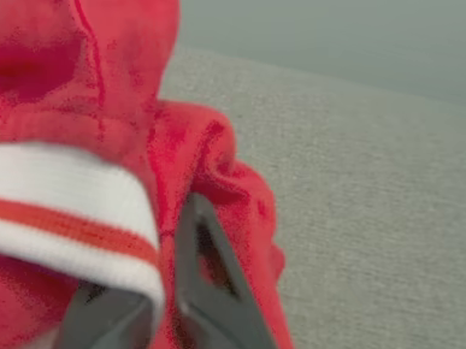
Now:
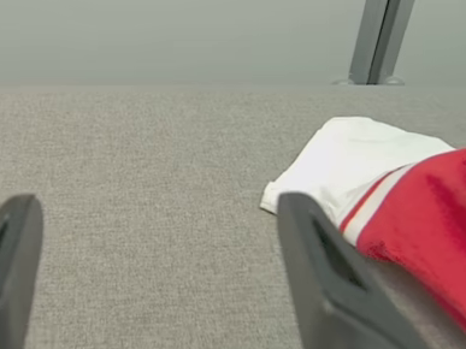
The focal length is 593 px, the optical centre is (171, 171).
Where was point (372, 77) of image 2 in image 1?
out of view
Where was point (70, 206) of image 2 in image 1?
[370, 259]
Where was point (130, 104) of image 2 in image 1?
[409, 118]
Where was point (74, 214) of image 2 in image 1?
[377, 274]
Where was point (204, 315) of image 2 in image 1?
out of view
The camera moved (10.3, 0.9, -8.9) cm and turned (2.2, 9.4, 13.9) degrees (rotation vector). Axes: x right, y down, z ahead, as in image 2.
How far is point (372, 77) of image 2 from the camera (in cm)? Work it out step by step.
Same point in image 1: out of view, so can't triangulate
Estimated depth ≈ 82.5 cm
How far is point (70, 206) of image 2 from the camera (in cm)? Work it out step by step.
Same point in image 1: (370, 259)
Lens distortion: small
With the camera's turn undone = (370, 259) rotated by (-2.2, -9.4, -13.9) degrees = (285, 241)
Parallax in x = 285 − 70 = 215 px
Pixels from centre = 285 − 171 = 114 px
Depth = (focal length × move right − pixels from centre × move ahead) / parallax = (593 × 10.3 − 114 × (-8.9)) / 215 = (6107.9 − (-1014.6)) / 215 = 7122.5 / 215 = 33.1 cm
